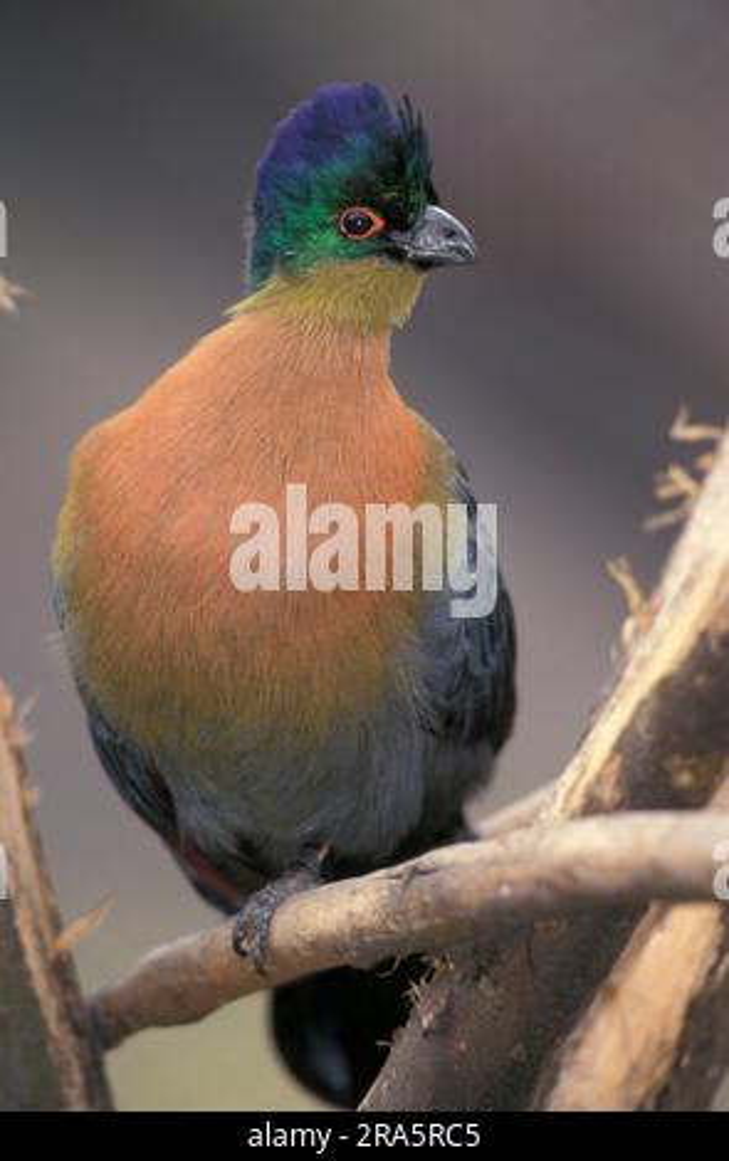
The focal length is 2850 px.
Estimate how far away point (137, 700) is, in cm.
71.5
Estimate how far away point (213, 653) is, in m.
0.695
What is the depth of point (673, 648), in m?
0.598
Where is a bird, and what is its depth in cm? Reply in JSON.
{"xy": [290, 668], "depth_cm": 69.9}
